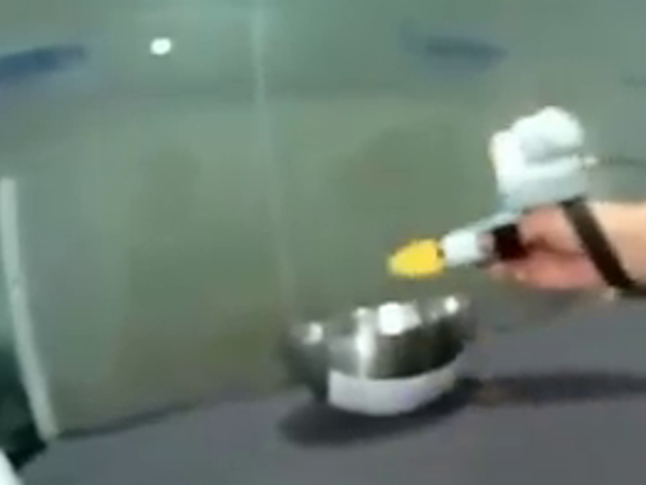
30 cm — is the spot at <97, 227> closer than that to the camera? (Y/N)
N
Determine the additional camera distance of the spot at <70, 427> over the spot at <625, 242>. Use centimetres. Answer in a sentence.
Relative to the camera, the spot at <70, 427> is deeper than the spot at <625, 242> by 35.2 cm.
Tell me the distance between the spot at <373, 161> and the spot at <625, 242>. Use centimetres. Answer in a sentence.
As the crow flies, the spot at <373, 161> to the spot at <625, 242> is 58.3 cm.
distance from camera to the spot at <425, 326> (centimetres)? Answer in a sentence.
From where the picture was taken, the spot at <425, 326> is about 41.8 cm away.
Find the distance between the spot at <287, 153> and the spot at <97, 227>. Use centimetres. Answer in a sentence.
As the crow flies, the spot at <287, 153> to the spot at <97, 227> is 32.3 cm.
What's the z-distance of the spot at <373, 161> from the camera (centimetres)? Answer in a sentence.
The spot at <373, 161> sits 89.6 cm from the camera.
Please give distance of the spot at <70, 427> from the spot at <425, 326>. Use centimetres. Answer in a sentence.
The distance separating the spot at <70, 427> and the spot at <425, 326> is roughly 59.6 cm.
